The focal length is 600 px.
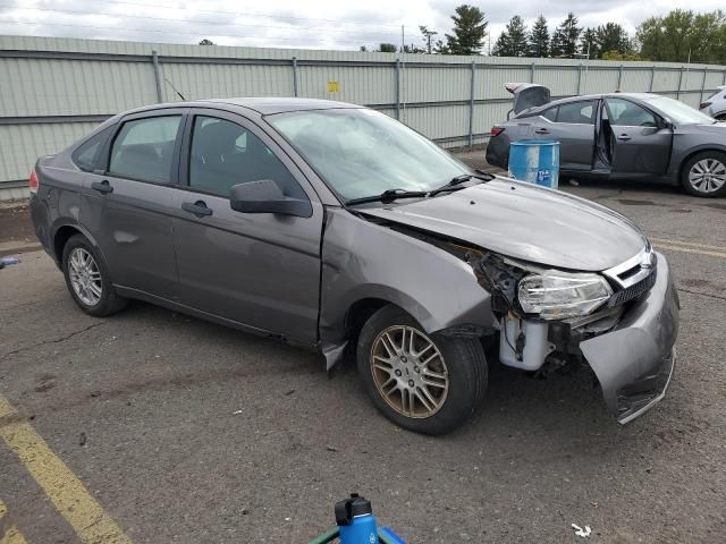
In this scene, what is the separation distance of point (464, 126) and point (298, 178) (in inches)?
571

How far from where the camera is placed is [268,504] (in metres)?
2.60

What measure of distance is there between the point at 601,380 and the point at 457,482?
30.7 inches

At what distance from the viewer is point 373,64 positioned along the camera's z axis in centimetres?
1445

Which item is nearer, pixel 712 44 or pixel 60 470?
pixel 60 470

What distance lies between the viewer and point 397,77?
1493 centimetres

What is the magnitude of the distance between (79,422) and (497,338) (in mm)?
2296

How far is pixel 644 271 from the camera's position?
3025 millimetres

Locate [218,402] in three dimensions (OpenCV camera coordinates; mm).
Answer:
(-834, 755, 3469)

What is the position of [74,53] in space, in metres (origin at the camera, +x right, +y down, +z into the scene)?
(-4.80, -3.63, 10.02)

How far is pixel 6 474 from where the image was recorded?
2871mm

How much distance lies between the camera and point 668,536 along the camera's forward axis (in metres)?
2.35

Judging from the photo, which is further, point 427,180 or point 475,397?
point 427,180

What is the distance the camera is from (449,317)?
2736 millimetres

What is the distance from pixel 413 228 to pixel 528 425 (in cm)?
119

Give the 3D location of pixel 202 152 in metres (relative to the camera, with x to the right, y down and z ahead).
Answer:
(-1.03, -0.77, 3.88)

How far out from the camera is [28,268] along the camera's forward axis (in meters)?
6.42

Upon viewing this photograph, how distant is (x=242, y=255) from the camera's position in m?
3.54

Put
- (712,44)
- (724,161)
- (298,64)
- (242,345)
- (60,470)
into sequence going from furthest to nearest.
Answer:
(712,44) → (298,64) → (724,161) → (242,345) → (60,470)

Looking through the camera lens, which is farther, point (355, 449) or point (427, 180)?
point (427, 180)

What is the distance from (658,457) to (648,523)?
19.5 inches

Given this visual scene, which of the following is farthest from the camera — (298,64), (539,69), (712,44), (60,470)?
(712,44)

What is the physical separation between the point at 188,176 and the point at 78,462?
1.84 meters
